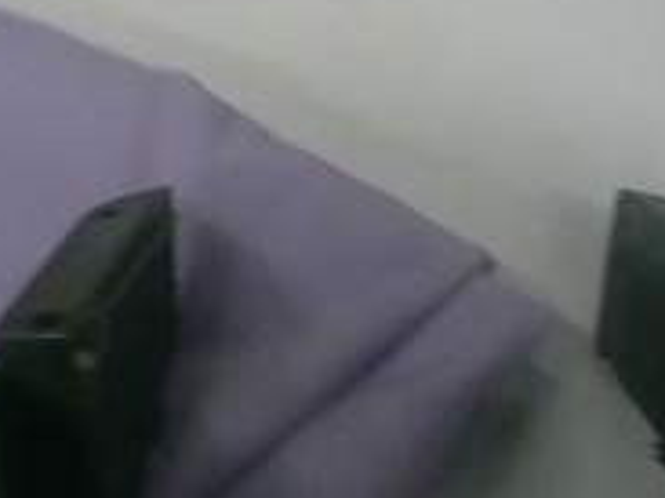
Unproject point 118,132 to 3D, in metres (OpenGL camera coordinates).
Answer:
(-0.033, 0.018, -0.119)

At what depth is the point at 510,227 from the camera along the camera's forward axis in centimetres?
12.2

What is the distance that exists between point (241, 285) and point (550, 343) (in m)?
0.039

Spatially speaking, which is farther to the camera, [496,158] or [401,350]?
[496,158]

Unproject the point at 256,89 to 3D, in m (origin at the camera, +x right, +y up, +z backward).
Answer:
(-0.013, 0.028, -0.137)

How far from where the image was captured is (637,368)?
90 mm

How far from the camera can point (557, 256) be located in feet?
0.385

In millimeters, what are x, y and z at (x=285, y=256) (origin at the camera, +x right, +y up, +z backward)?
(-6, -1, -101)

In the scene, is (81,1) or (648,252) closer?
(648,252)

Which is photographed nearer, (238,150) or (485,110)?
(238,150)

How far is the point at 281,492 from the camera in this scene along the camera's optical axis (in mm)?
88

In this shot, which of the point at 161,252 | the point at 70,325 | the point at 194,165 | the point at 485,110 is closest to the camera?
the point at 70,325

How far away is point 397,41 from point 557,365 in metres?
0.067

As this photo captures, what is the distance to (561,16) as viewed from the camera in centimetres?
13.9

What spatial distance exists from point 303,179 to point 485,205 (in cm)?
3.3

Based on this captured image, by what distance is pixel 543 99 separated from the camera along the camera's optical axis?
5.16 inches

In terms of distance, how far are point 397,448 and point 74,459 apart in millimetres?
36

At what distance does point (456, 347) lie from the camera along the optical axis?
95 millimetres

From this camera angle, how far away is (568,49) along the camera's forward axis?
135mm

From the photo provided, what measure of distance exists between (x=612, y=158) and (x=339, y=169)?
4.3 centimetres

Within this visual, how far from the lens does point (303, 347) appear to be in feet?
0.312

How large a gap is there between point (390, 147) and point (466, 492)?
58mm

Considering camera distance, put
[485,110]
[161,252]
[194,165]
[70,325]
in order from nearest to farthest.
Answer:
[70,325]
[161,252]
[194,165]
[485,110]
